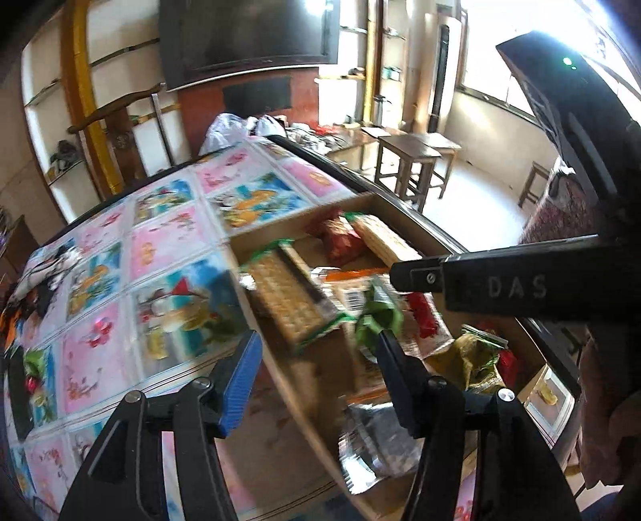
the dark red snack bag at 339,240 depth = 0.266 m
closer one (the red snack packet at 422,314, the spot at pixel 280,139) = The red snack packet at 422,314
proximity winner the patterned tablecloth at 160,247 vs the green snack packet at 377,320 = The green snack packet
